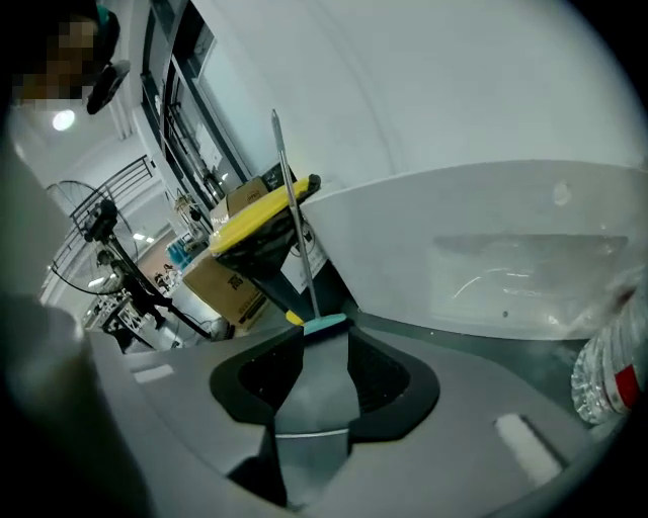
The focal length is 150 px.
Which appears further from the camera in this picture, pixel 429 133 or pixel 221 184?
pixel 221 184

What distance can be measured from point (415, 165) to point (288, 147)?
44.6cm

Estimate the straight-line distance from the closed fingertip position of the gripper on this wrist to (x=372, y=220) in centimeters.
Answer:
25.8

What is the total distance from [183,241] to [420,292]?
401.2cm

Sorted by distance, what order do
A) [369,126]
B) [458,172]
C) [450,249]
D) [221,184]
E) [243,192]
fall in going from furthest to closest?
[221,184] > [243,192] > [369,126] > [450,249] > [458,172]

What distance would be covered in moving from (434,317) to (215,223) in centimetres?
140.5

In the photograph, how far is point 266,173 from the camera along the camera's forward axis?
1.113 m

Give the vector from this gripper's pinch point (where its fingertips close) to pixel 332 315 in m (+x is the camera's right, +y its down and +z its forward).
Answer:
(0.035, 0.200, 0.492)

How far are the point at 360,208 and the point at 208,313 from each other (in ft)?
5.237

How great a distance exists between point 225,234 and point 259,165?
1028mm

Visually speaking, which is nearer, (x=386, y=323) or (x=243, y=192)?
(x=386, y=323)

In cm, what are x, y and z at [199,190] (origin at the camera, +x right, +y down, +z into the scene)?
(-219.6, -109.9, 210.9)

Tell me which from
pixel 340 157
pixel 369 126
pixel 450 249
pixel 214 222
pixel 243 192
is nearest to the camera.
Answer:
pixel 450 249

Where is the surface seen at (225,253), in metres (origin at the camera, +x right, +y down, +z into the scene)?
(-0.284, 0.000, 0.386)

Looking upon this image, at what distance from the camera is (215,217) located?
38.63 inches

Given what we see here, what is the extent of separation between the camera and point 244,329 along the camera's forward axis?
85.4cm

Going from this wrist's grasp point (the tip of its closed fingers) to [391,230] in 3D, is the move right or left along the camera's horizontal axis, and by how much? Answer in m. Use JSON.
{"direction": "right", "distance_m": 0.141}

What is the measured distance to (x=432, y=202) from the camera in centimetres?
21.6

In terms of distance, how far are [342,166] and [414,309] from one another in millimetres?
516

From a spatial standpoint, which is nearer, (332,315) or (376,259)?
(376,259)

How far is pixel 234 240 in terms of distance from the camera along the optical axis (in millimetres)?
367

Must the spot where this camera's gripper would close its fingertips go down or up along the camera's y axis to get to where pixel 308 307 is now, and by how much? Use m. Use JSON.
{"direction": "down", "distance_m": 0.156}

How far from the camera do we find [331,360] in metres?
0.519

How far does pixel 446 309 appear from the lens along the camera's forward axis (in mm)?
354

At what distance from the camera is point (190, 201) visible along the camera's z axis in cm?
221.8

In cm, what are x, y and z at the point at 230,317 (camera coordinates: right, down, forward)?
(-56.2, 37.6, 77.7)

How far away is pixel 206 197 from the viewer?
7.019 ft
